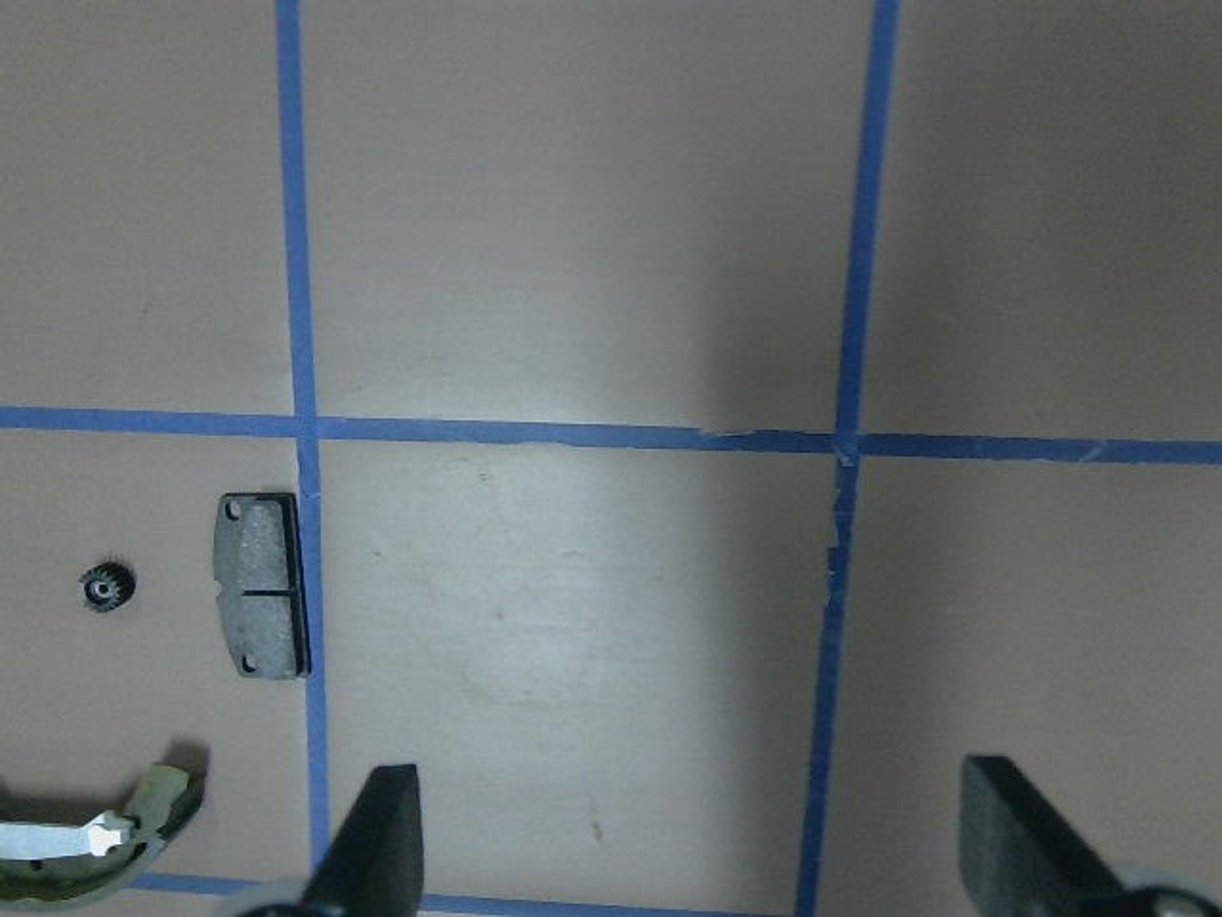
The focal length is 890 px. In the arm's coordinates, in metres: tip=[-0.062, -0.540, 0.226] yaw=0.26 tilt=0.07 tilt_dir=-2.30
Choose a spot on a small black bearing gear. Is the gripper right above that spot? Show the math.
Small black bearing gear: at (107, 583)
Where the gripper would land: (680, 508)
Offset right in the picture ≈ -0.265 m
Offset up in the picture ≈ -0.033 m
Picture right, in the arm's axes = (cos(yaw), sin(yaw)) = (cos(0.26), sin(0.26)) = (0.966, 0.257)
Picture up, in the arm's axes = (-sin(yaw), cos(yaw)) = (-0.257, 0.966)
Move = offset right · picture right + offset up · picture up = -0.265 · (0.966, 0.257) + (-0.033) · (-0.257, 0.966) = (-0.248, -0.100) m
Goal = tip + move = (-0.062, -0.540) + (-0.248, -0.100) = (-0.310, -0.640) m
Distance to move = √((-0.248)² + (-0.100)²) = 0.267 m
Lined up (within 0.02 m)? 0.267 ≥ 0.02, so no
